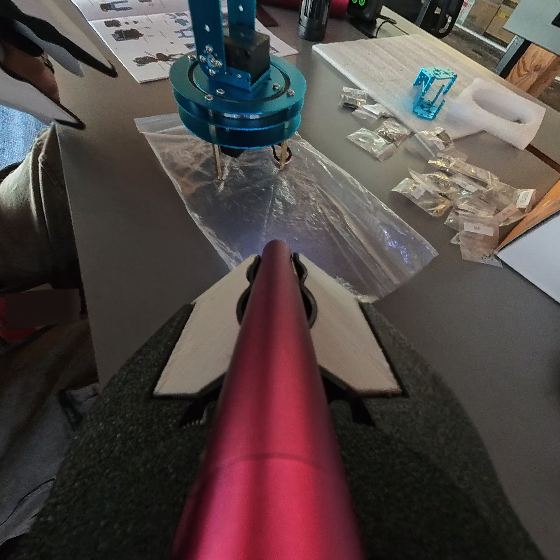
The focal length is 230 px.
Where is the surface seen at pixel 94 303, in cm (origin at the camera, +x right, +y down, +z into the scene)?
(-14.2, 1.8, 17.9)

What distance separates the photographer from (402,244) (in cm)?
23.6

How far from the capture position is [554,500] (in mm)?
149

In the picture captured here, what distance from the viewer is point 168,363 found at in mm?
71

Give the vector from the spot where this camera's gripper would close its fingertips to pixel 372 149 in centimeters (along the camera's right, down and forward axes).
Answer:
(12.2, -15.5, 15.5)

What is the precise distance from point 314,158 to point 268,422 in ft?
0.991

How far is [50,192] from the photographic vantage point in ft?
1.081

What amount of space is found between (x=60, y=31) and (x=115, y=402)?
0.783 ft

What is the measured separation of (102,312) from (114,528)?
0.174 meters

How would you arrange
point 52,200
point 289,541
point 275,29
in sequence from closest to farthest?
point 289,541
point 52,200
point 275,29

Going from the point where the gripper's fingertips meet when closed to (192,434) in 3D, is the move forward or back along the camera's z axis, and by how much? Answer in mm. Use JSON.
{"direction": "back", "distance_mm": 101}

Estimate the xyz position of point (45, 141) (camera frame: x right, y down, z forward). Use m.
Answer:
(-0.340, -0.200, 0.340)

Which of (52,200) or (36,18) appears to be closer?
(36,18)

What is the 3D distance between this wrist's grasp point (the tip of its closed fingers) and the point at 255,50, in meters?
0.171

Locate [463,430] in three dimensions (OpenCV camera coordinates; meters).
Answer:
(0.043, 0.035, 0.055)

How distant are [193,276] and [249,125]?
134mm

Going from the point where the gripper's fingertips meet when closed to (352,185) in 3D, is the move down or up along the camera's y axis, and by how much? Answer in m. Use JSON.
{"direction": "up", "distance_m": 0.093}

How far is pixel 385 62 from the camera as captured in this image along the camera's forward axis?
1.416 ft

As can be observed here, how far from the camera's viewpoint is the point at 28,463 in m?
0.252

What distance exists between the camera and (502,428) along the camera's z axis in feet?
0.544

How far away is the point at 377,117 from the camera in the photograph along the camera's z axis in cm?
33.2

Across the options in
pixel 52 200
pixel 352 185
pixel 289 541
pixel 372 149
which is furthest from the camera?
pixel 52 200

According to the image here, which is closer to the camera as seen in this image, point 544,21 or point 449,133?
point 449,133

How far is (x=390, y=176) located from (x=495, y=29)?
4.602 metres

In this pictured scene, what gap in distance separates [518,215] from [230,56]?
33.6cm

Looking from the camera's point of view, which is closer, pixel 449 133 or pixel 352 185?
pixel 352 185

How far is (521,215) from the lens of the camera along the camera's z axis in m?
0.267
